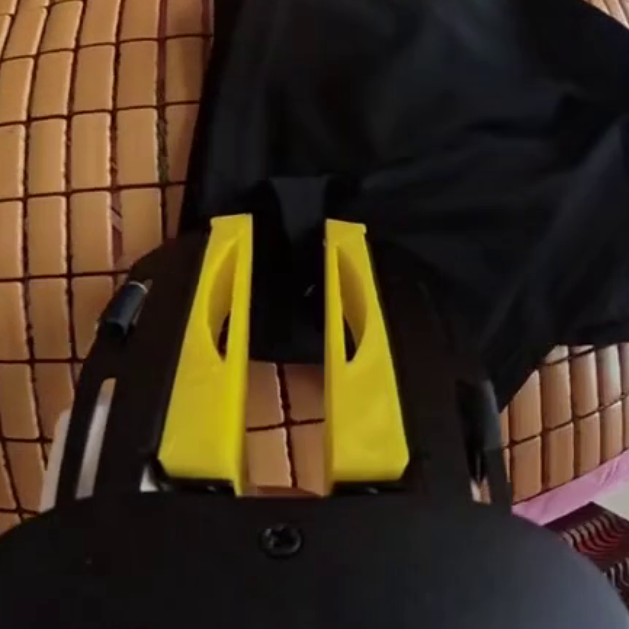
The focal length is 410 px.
Prompt: Work out how far point [423, 147] is from the camera's viewpoint.
a. 4 in b. 8 in
Response: b

Prompt: which one is more distant point [523, 127] or point [51, 314]
a. point [523, 127] b. point [51, 314]
Response: a

Prompt: Estimate the distance that separates point [217, 95] and point [523, 127].
a. 4 in b. 7 in c. 12 in
Response: b

Prompt: Tell me the distance from the viewpoint to point [308, 74].
a. 2 in b. 3 in c. 16 in d. 7 in
Response: d

